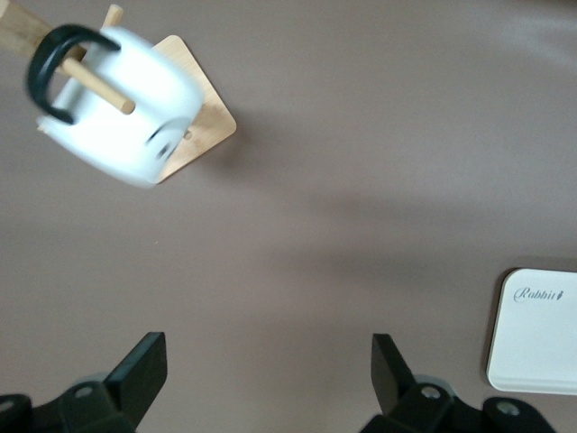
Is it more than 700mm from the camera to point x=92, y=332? no
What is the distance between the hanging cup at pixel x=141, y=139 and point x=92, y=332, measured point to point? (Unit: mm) about 450mm
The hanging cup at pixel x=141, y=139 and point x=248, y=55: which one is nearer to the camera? the hanging cup at pixel x=141, y=139
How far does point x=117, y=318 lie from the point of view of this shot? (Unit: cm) about 55.6cm
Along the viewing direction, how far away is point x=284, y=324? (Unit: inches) about 22.6in
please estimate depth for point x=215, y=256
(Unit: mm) about 553mm
